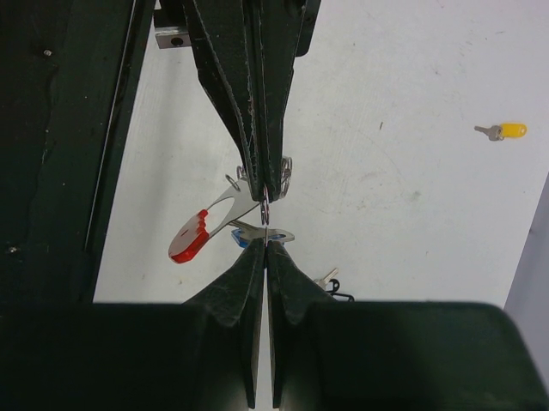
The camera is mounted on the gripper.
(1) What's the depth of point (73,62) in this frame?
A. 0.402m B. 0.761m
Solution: A
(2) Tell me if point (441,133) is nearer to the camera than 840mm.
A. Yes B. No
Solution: A
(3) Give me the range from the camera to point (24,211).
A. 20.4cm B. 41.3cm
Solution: B
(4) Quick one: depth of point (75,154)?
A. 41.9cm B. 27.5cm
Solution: A
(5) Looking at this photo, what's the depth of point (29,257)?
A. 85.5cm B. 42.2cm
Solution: B
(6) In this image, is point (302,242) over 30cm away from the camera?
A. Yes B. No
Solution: A
